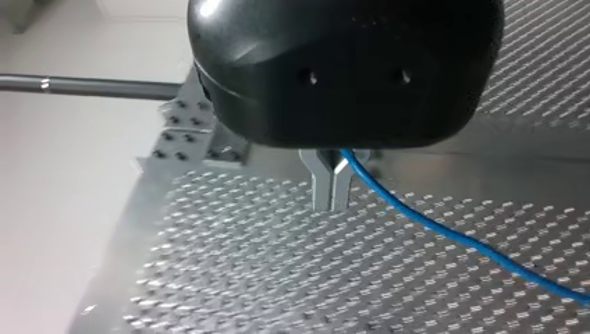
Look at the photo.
In this image, which is closer: the spot at 302,291 or the spot at 497,155? Answer in a sentence.
Comparing the spot at 302,291 and the spot at 497,155, the smaller distance from the camera belongs to the spot at 302,291.

Tell me if the spot at 560,56 is farther away than the spot at 562,260.
yep

the depth at the spot at 103,285? Use cm. Answer in a sentence.
The depth at the spot at 103,285 is 44.2 cm.

Checking: how far is the spot at 539,183 from my camera right now? Use cm. Answer in a sentence.
From where the picture was taken, the spot at 539,183 is about 46.1 cm away.

Compute the depth of the spot at 59,299 in camera coordinates. Use cm. Answer in a sentence.
From the viewpoint of this photo, the spot at 59,299 is 117.2 cm away.

Distance between the spot at 560,56 and the spot at 59,299 please
Use cm. Answer in a sentence.
The Euclidean distance from the spot at 560,56 to the spot at 59,299 measures 128.1 cm.

